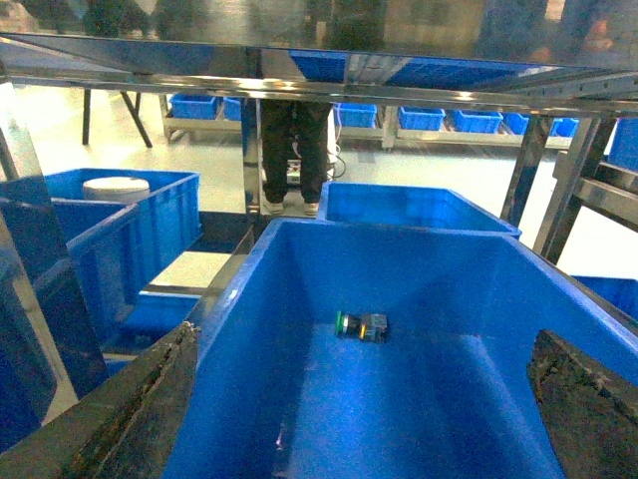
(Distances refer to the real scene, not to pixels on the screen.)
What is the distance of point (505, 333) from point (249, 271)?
35.3 cm

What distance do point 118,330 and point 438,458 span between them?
1.557 feet

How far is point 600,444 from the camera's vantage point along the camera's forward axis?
7.5 cm

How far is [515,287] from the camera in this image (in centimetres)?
51.6

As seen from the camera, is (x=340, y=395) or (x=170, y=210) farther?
(x=170, y=210)

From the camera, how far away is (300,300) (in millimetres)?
621

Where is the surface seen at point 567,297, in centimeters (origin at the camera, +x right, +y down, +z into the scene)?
(24.6, 5.3, 40.8)

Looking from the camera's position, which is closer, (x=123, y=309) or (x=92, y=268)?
(x=92, y=268)

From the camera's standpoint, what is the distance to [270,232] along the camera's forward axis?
54.0 cm

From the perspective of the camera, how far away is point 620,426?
2.79 inches

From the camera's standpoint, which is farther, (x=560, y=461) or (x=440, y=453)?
(x=440, y=453)

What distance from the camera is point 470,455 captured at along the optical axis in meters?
0.420

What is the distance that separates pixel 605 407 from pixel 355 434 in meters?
0.406

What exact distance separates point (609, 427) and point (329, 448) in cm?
39.4

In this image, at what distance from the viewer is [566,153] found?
92.6 centimetres

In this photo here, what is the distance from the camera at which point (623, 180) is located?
843 millimetres

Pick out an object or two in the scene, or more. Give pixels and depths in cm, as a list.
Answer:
- green-capped button [361, 325]: 60.3 cm

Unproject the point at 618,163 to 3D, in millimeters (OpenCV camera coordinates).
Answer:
(669, -191, 914)
